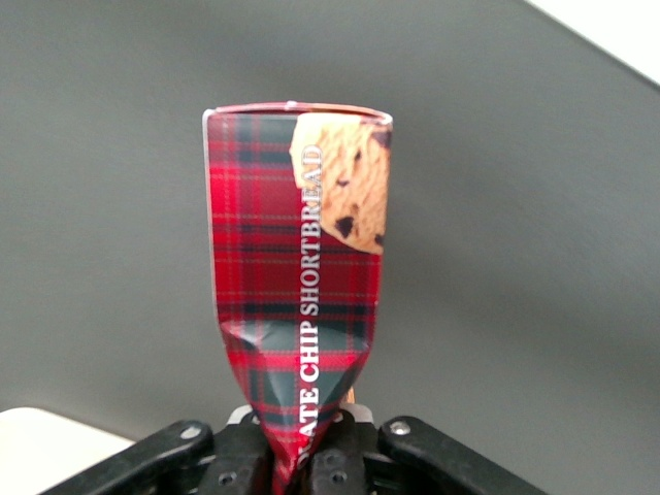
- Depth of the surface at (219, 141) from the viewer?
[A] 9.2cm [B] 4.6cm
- A
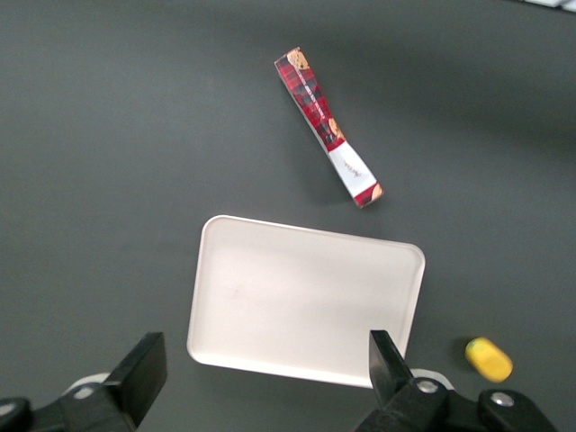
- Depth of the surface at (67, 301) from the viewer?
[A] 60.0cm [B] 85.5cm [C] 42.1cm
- A
